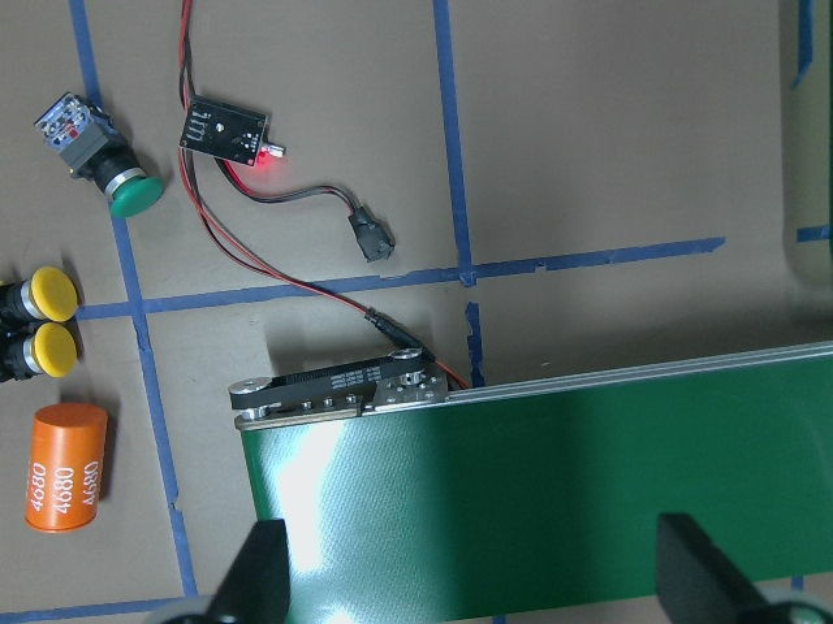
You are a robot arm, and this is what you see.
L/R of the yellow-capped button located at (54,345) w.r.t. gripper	left
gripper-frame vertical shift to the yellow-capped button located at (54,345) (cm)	up 0.7
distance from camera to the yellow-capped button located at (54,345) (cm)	41.8
